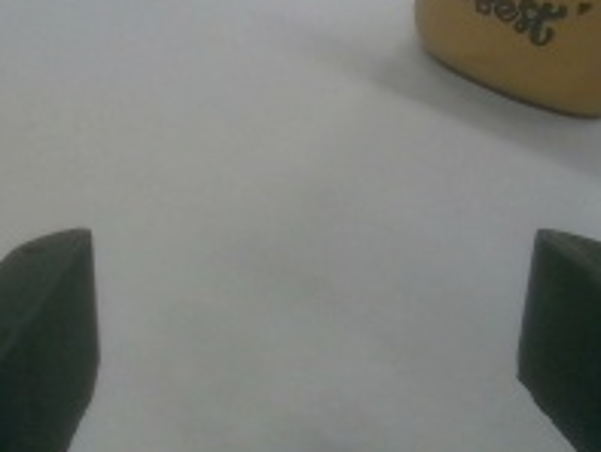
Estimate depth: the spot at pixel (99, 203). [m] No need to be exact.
about 0.19 m
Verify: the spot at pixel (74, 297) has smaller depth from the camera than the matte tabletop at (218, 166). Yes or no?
yes
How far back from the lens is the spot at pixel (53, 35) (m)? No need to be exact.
about 0.25 m
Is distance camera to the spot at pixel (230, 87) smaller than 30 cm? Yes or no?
yes
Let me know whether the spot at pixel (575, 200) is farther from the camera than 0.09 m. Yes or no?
yes
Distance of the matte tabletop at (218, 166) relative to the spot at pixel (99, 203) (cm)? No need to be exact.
about 4 cm
